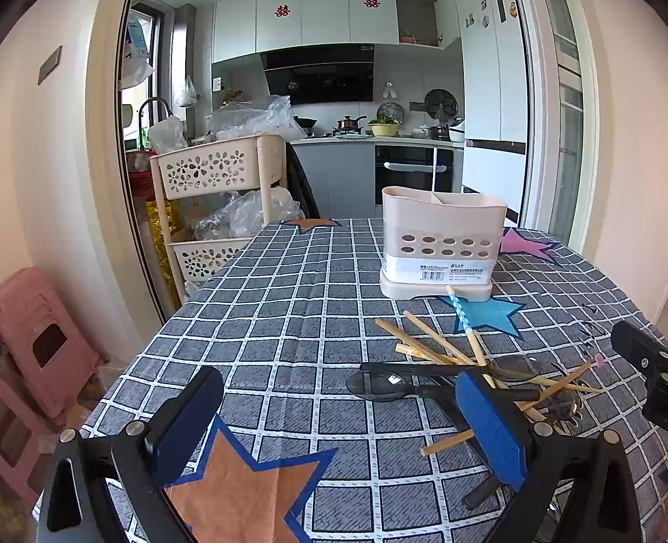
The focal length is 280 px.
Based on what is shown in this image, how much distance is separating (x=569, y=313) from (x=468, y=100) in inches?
57.29

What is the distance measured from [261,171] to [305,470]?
0.706 meters

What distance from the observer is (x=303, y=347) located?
0.910ft

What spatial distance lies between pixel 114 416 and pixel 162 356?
0.318 feet

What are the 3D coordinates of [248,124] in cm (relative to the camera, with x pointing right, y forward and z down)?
(-23.6, 67.0, -40.7)

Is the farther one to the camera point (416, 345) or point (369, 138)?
point (369, 138)

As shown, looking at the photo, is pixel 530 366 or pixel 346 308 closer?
pixel 530 366

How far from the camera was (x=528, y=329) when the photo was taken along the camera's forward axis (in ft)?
0.908

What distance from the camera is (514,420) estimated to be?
6.2cm

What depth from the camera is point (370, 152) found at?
1893 millimetres

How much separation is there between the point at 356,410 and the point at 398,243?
199 millimetres

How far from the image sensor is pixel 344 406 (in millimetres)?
209

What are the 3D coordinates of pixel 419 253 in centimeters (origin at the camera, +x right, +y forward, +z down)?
(10.3, 32.6, -2.2)

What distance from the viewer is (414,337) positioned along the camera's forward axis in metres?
0.284

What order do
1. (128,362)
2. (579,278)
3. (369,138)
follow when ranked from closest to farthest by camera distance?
(579,278) < (128,362) < (369,138)

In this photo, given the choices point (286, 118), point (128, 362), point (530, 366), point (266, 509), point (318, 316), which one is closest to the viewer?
point (266, 509)

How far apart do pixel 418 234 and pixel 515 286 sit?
201 millimetres

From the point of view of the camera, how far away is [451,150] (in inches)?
71.67

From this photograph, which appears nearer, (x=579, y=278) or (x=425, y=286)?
(x=425, y=286)

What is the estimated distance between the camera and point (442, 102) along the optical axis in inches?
82.81

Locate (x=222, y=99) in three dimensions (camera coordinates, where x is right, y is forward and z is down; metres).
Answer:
(-0.964, 1.954, -1.501)

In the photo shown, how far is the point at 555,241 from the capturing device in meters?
0.541

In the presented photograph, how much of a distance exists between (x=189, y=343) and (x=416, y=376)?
0.825ft
